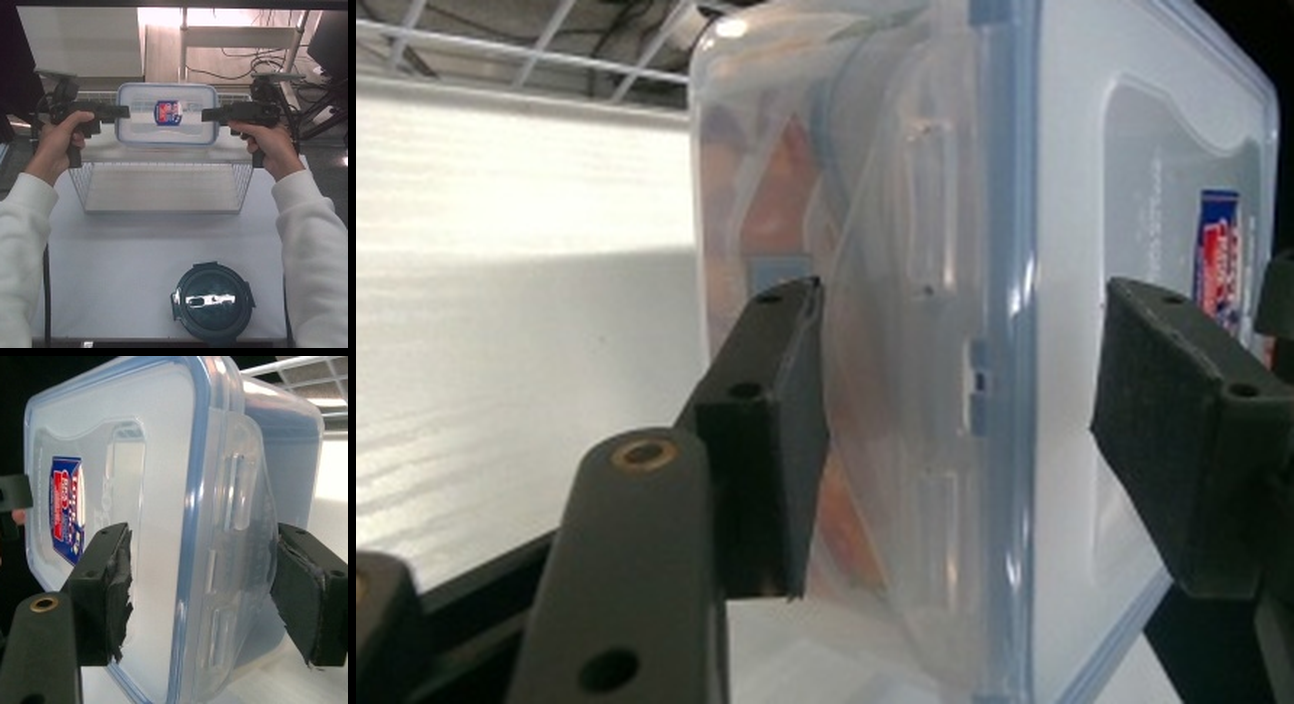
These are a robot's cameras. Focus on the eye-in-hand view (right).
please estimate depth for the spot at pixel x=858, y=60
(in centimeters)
Approximately 11.9 cm.
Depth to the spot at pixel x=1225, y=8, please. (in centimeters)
Approximately 104.0 cm.
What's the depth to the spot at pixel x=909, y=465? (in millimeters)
Approximately 126 mm.
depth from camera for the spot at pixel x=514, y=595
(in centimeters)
Approximately 7.5 cm.
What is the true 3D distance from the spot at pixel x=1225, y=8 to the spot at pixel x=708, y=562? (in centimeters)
Approximately 128.0 cm.
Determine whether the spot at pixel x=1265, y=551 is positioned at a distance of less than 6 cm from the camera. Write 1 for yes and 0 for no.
0
